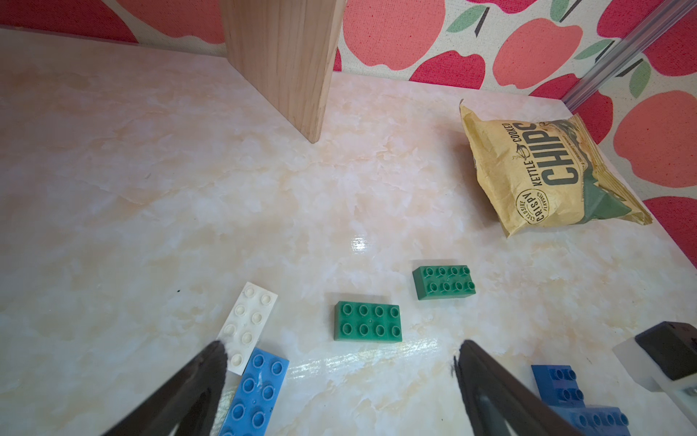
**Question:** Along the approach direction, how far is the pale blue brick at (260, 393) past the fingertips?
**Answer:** roughly 4.8 cm

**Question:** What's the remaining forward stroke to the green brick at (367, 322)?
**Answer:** roughly 10.3 cm

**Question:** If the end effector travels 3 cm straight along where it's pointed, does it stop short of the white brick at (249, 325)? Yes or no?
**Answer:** yes

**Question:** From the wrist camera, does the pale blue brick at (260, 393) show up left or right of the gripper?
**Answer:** left

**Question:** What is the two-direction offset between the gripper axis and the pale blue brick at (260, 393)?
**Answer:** left: 6.5 cm and down: 11.5 cm

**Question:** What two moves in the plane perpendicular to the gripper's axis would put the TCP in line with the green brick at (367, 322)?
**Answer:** right: 2.2 cm and down: 10.6 cm

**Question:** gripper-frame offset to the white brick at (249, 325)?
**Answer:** left: 8.2 cm, down: 8.8 cm and forward: 8.5 cm

